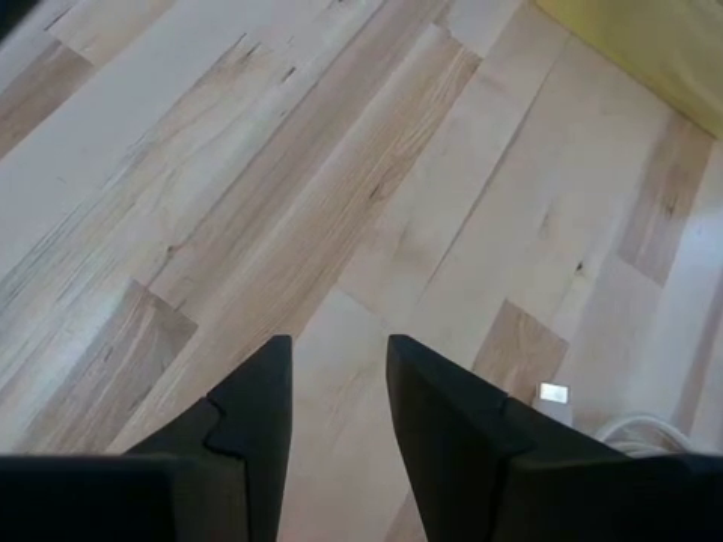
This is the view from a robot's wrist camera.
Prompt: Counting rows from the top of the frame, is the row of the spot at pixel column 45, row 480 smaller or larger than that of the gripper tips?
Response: larger

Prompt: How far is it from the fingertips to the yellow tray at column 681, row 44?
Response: ~14.9 inches

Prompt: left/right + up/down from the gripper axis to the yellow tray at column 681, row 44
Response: 9.9 inches to the right and 3.6 inches up

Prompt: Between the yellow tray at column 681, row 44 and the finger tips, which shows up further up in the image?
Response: the yellow tray at column 681, row 44

